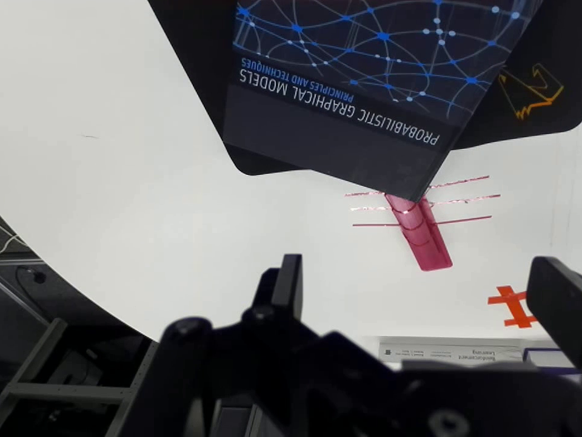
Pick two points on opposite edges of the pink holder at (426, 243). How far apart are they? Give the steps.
Actual span ≈ 4.5 cm
Opposite edges: (404, 237), (436, 222)
Apparent span = sqrt((436 - 404)^2 + (237 - 222)^2) = 35 px
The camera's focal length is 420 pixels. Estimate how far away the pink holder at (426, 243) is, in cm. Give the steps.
Depth = focal length * actual span / apparent span = 420 * 4.5 / 35 = 54.0 cm
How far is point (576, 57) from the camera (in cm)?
35.8
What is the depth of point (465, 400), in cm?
7.9
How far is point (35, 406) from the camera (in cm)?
235.4
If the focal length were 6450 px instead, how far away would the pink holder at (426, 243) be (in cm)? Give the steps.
Depth = focal length * actual span / apparent span = 6450 * 4.5 / 35 = 829.3 cm
